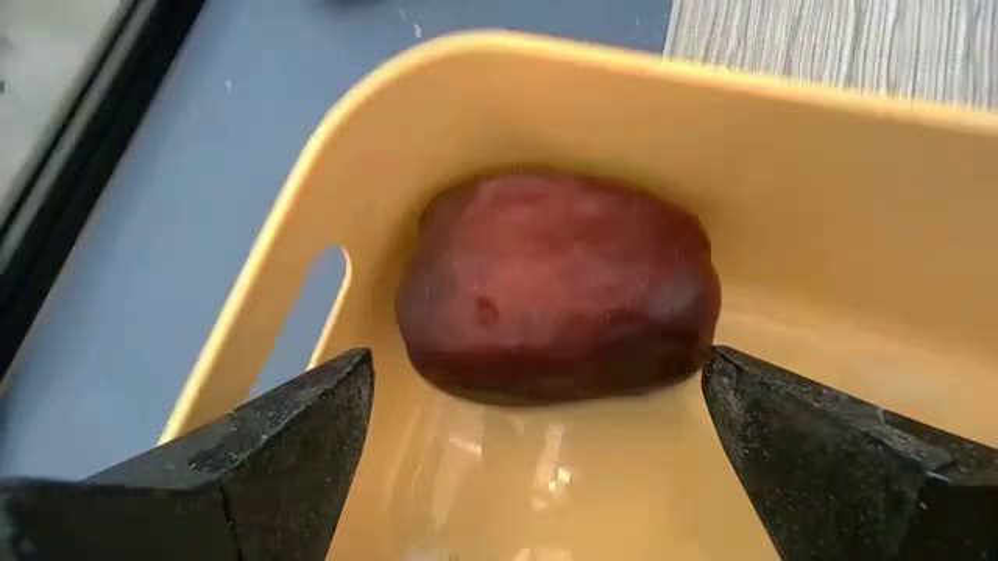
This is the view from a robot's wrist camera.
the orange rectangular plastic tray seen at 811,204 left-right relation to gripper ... right
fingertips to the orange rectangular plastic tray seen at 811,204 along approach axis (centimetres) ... 1.1
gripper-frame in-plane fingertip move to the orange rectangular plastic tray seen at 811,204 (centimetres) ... right: 5.6 / up: 3.5
